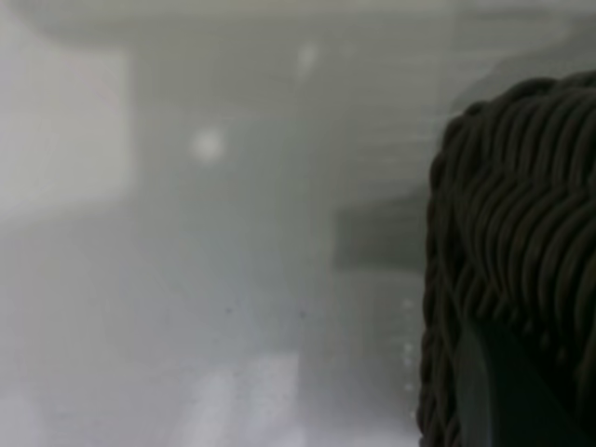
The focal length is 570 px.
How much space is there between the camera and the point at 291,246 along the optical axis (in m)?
0.191

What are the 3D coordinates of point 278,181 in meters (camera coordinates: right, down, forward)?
(-0.008, -0.016, 0.185)

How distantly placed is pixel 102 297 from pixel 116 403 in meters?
0.037

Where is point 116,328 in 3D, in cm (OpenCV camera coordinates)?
(-6.0, 3.1, 18.3)

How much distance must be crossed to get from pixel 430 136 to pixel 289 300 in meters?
0.074

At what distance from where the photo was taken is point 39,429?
0.604ft

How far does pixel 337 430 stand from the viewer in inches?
8.42

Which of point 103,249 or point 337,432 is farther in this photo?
point 337,432

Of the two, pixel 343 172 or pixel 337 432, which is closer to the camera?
pixel 343 172

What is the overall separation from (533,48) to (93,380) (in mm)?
177

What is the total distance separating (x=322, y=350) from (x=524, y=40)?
0.124m

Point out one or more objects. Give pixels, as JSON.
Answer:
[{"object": "weave", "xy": [521, 215]}]

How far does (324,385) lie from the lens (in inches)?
8.18

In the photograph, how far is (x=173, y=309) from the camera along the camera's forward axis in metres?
0.186

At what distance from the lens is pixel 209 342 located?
0.631 feet

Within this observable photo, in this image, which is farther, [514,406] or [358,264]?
[358,264]

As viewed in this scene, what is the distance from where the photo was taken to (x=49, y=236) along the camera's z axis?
0.171 metres

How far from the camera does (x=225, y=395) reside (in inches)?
7.82
